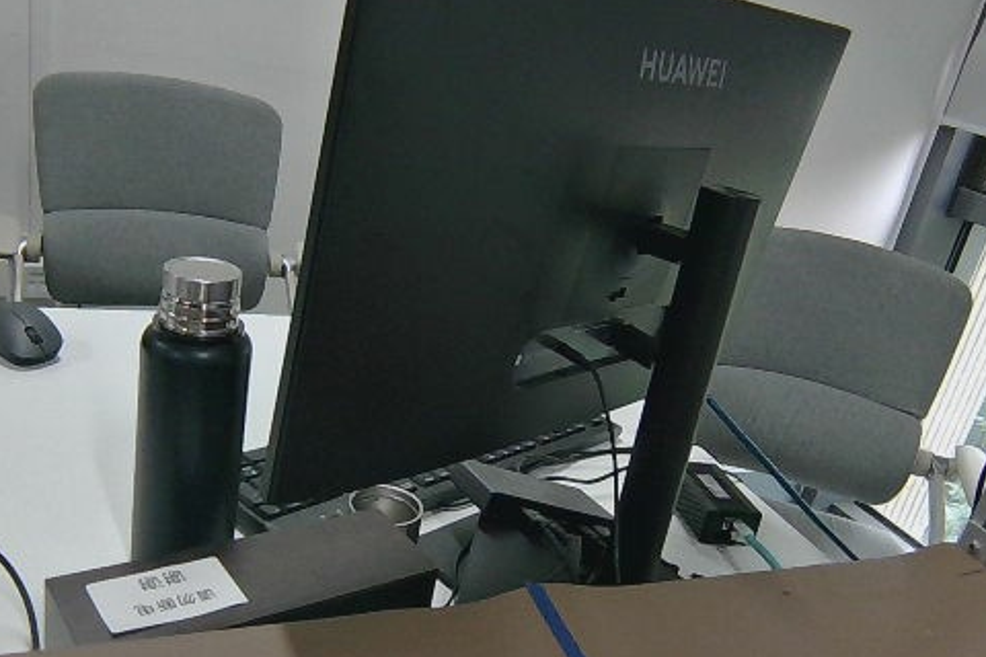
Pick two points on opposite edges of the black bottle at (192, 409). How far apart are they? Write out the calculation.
True size ≈ 6.7 cm
Edges: (137, 407), (244, 412)
Apparent size = √((244 - 137)² + (412 - 407)²) = 107 px
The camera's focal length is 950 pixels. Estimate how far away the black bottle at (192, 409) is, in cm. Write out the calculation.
Distance from the camera = focal length × true size / apparent size = 950 × 6.7 / 107 = 59.5 cm
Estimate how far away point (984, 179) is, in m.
2.229
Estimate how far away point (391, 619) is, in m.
0.518
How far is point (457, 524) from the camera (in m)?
0.790
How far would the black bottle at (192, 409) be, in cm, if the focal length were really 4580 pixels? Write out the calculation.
Distance from the camera = focal length × true size / apparent size = 4580 × 6.7 / 107 = 286.8 cm
